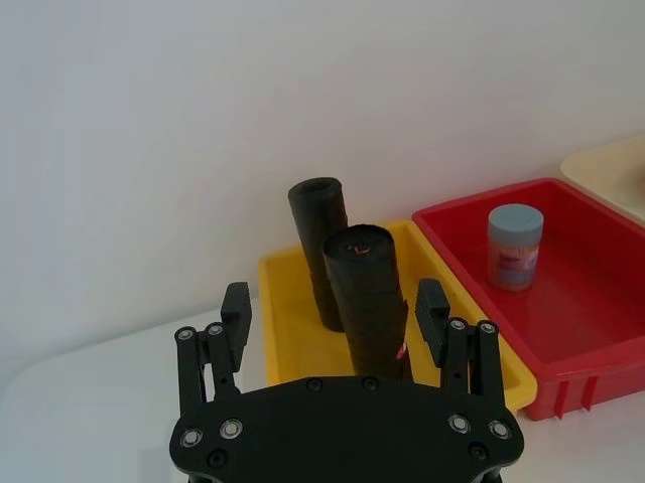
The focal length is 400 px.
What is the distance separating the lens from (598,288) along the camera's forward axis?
40.2 centimetres

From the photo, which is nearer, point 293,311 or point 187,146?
point 187,146

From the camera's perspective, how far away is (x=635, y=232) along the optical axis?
0.37 meters

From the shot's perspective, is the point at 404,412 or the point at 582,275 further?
the point at 582,275

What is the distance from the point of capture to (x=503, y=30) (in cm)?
40.8

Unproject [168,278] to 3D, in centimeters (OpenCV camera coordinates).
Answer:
(-17.6, 4.1, 45.5)

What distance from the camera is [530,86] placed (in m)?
0.45

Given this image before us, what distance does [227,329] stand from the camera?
15.6cm

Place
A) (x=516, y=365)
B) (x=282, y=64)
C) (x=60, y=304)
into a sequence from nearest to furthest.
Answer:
(x=516, y=365), (x=282, y=64), (x=60, y=304)

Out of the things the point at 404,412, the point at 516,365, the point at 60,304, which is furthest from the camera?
the point at 60,304

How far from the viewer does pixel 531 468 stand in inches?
10.68

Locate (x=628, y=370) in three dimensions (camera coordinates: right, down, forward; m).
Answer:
(0.214, 0.089, 0.274)

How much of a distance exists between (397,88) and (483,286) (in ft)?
0.76

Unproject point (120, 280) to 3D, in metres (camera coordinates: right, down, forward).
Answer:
(-0.220, 0.041, 0.432)

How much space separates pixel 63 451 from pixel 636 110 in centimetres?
74.0

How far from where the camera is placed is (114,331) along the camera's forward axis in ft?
1.51

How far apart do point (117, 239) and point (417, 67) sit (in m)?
0.35

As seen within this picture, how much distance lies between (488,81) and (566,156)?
17.2cm

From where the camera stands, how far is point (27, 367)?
0.43 m

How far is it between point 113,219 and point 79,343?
172 millimetres

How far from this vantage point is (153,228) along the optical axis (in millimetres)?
410

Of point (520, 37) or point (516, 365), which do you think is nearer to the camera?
point (516, 365)

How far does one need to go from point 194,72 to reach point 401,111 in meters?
0.21
